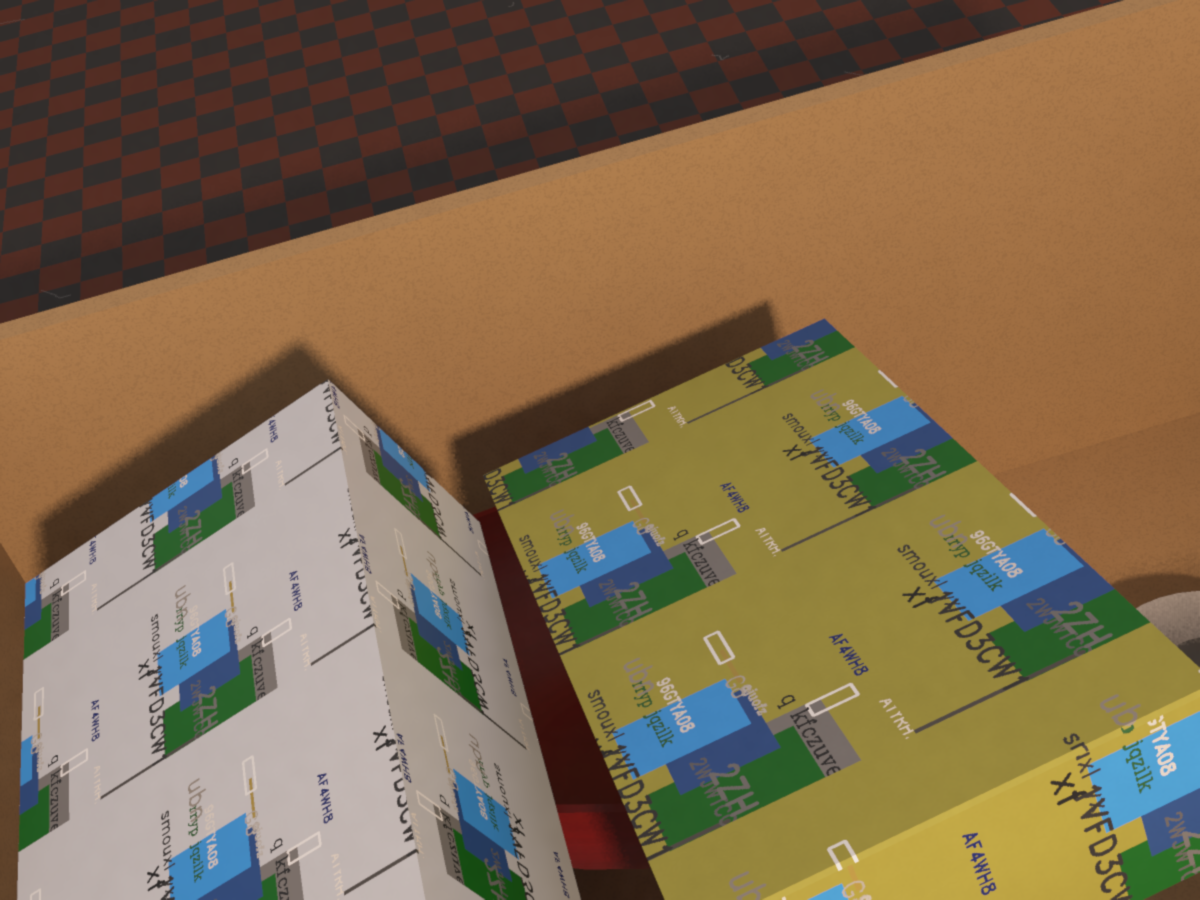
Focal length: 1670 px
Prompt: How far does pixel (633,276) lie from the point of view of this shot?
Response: 0.482 m

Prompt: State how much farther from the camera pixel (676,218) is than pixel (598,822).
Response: 0.108 m

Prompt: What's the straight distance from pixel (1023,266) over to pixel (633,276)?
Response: 0.126 m

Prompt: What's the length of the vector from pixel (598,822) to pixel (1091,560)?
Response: 0.244 m

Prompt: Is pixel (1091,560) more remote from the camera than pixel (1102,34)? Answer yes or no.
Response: yes

